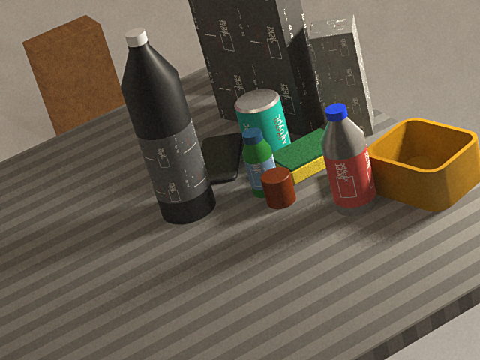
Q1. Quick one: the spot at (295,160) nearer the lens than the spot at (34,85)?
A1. Yep.

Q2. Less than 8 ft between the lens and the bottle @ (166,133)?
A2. Yep.

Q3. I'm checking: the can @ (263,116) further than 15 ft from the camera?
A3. Nope.

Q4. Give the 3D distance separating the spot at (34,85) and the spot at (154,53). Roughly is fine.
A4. About 10 ft.

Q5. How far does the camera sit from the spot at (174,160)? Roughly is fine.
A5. About 6 ft.

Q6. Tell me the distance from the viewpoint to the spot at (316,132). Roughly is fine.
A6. About 6 ft.

